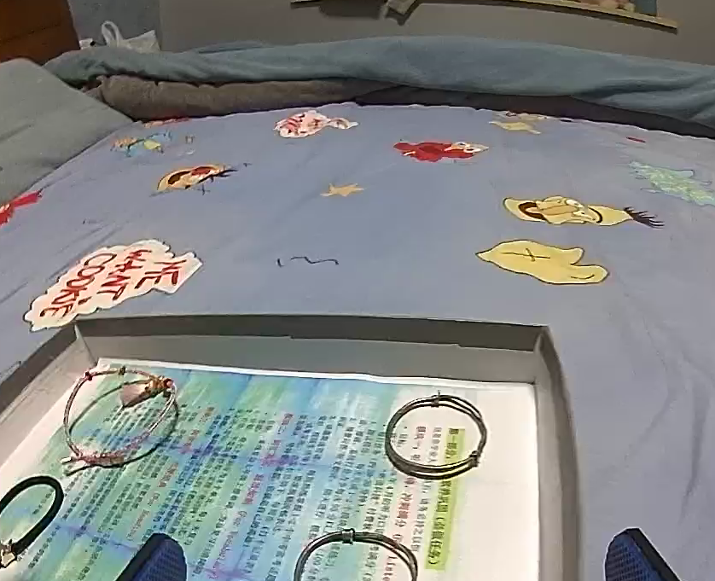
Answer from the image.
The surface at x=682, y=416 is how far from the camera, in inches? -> about 8.8 inches
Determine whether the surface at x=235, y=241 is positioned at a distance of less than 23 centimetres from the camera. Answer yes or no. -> no
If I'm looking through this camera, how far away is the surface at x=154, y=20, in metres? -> about 2.098 metres
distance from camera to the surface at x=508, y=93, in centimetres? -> about 102.8 centimetres
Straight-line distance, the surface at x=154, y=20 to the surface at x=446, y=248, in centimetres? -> about 233.0 centimetres
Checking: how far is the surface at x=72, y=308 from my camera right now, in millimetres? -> about 397 millimetres
